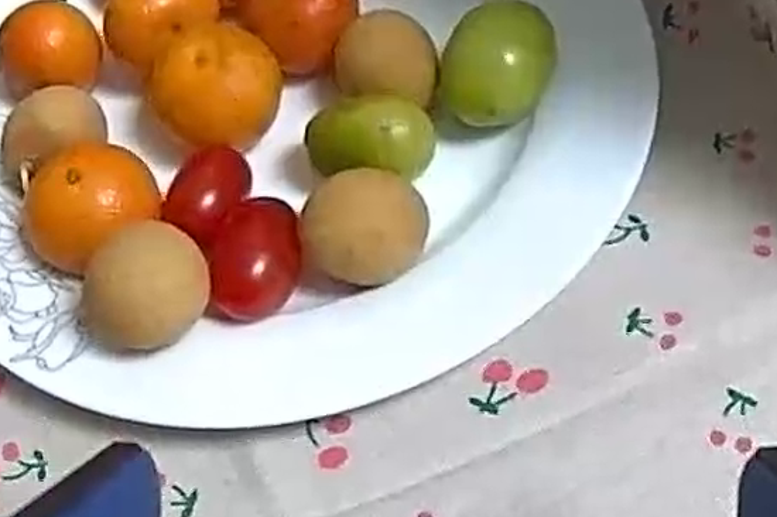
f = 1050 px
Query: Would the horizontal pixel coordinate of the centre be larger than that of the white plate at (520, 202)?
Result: No
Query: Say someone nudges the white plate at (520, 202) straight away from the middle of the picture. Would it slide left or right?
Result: Right
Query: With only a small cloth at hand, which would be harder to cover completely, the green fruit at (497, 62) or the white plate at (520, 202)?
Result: The white plate
